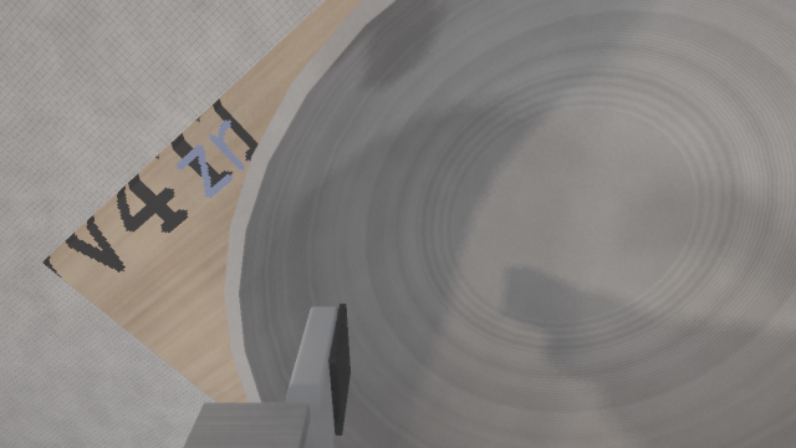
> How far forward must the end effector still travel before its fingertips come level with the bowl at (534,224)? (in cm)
5.5 cm
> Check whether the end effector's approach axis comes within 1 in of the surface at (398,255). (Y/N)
N
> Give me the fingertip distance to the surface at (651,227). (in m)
0.065 m
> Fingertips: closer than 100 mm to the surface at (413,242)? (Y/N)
Y
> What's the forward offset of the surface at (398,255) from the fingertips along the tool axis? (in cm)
4.8 cm
